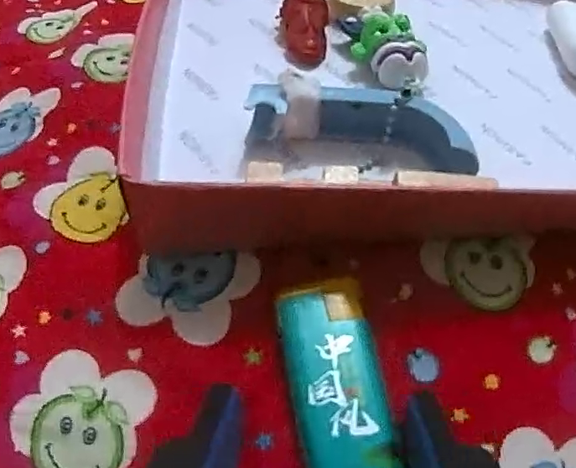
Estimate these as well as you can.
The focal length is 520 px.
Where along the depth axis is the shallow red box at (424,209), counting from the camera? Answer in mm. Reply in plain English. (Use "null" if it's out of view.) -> 128 millimeters from the camera.
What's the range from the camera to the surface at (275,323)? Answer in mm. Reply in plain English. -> Approximately 136 millimeters.
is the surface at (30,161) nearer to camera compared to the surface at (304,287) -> no
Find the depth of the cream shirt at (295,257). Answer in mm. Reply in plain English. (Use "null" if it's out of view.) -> null
